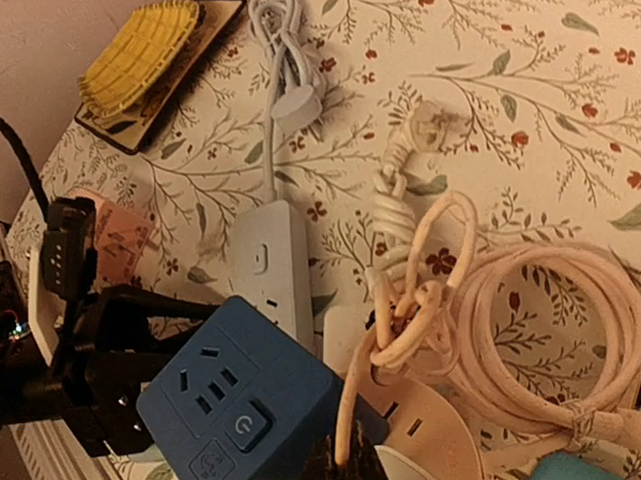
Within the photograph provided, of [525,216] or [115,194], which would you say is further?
[115,194]

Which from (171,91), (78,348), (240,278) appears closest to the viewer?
(78,348)

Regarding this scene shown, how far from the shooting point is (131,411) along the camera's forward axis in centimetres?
20.6

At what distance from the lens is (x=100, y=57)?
0.490 meters

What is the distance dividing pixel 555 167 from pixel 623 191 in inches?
1.76

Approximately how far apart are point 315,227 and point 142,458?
0.218 metres

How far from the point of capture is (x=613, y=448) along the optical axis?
6.21 inches

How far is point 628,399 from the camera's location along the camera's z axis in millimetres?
158

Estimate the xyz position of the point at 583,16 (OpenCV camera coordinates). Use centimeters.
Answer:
(19.7, -17.0, 24.3)

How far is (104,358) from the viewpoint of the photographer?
0.202m

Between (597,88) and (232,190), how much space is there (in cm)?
27.9

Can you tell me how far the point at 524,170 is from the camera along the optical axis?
23.0cm

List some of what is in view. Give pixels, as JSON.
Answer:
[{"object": "pink socket", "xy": [441, 438]}, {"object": "cube", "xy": [245, 426]}, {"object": "pink cable", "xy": [535, 315]}]

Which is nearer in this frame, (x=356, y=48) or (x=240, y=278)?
(x=240, y=278)

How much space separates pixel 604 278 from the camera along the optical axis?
180 millimetres

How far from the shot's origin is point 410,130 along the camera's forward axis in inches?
10.02

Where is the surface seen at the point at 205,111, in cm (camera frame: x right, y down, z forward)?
(-11.1, -12.3, 38.2)

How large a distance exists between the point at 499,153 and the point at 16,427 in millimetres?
548
